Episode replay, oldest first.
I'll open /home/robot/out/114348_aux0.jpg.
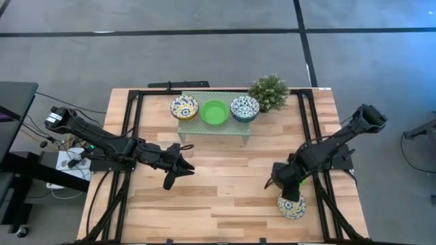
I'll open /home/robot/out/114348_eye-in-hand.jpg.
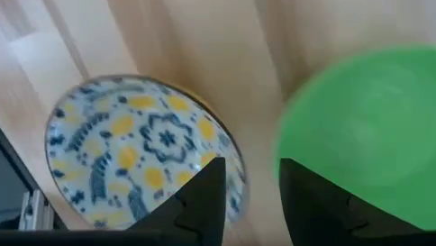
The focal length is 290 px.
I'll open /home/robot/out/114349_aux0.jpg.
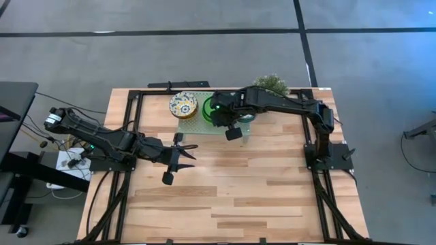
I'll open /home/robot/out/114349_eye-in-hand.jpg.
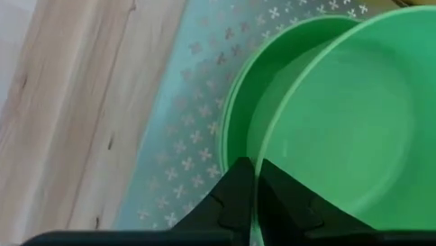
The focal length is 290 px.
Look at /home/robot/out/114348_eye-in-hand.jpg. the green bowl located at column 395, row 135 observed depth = 7.3 in
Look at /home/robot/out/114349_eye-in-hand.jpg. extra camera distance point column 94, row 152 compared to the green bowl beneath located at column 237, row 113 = 5.9 in
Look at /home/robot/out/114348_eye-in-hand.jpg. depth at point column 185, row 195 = 2.9 in
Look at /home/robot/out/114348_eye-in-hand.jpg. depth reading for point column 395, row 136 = 7.3 in
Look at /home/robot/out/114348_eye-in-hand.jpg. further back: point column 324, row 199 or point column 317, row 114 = point column 317, row 114
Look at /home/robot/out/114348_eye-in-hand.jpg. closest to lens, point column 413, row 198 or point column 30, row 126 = point column 413, row 198
